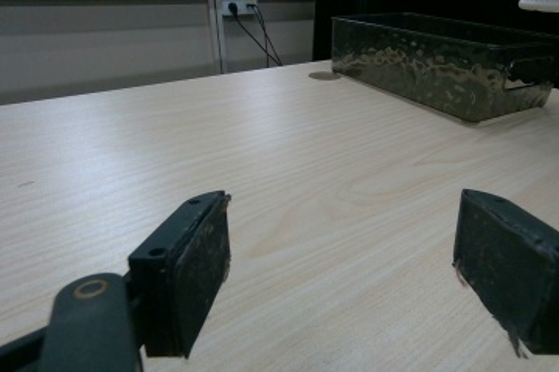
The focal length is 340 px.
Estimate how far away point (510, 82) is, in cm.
34.2
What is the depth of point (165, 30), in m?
1.32
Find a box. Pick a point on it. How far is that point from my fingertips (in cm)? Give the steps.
Where the fingertips would meet: at (347, 205), depth ≈ 11.2 cm
Box: at (446, 67), depth ≈ 35.1 cm
Ahead = object depth − fingertip depth = 35.1 − 11.2 = 23.9 cm
Right of the fingertips ≈ 12.7 cm
Down from the fingertips ≈ -13.1 cm
Straight-line distance = √(ahead² + right² + down²) = √(23.9² + 12.7² + (-13.1)²) = 30.1 cm
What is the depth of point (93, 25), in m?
1.20
